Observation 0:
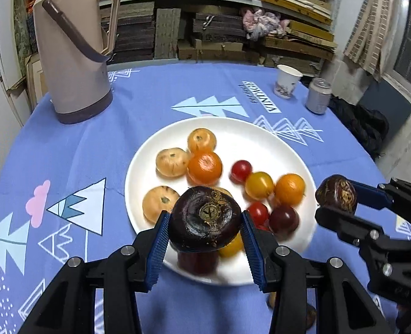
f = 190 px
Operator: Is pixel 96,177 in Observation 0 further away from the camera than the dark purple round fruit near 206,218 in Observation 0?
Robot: Yes
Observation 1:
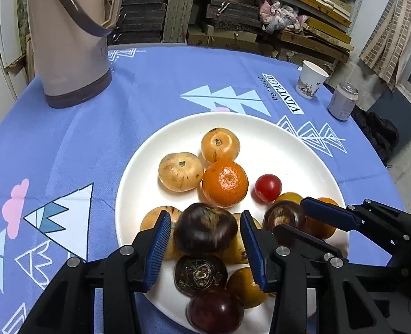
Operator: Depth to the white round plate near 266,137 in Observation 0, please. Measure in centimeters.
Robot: Around 30.3 cm
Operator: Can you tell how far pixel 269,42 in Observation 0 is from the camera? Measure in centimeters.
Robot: Around 105.7 cm
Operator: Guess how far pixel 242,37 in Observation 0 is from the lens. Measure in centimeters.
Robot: Around 112.1 cm
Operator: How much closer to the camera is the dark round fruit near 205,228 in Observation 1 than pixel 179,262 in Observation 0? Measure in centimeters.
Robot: 3.3 cm
